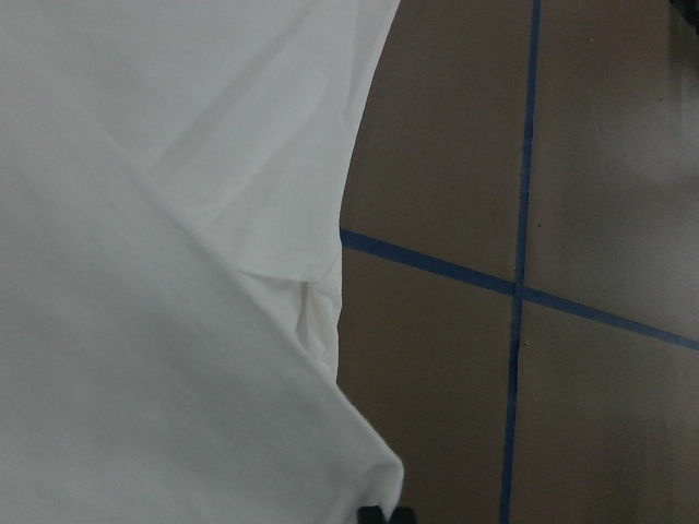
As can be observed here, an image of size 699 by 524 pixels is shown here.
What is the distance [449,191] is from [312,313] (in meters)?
0.141

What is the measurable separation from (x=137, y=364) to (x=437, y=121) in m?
0.241

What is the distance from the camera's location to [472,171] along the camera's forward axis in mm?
358

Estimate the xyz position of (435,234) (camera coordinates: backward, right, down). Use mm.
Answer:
(-330, 55, -20)

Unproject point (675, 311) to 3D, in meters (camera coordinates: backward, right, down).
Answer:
(-0.531, 0.341, 0.049)

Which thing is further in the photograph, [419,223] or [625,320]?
[625,320]

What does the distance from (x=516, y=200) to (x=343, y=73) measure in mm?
173

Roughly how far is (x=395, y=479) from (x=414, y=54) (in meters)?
0.262

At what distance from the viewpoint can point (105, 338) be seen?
201mm

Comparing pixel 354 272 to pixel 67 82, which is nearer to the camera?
pixel 67 82

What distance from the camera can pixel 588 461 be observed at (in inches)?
16.17

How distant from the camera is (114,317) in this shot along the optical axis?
0.202m

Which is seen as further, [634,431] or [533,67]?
[634,431]

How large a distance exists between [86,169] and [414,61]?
22.0cm

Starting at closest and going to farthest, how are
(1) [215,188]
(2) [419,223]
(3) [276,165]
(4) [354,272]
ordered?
1. (1) [215,188]
2. (3) [276,165]
3. (4) [354,272]
4. (2) [419,223]

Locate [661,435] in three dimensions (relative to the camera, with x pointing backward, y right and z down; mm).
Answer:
(-493, 303, 166)

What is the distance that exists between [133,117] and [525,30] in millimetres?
334

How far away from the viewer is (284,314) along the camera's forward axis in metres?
0.255

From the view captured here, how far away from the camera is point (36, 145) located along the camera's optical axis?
7.63 inches

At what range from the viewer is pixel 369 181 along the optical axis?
11.86 inches

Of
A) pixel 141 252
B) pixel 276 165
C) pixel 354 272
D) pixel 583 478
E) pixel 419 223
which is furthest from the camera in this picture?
pixel 583 478

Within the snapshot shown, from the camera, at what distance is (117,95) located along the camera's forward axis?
0.712ft

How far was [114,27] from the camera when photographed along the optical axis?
0.220m
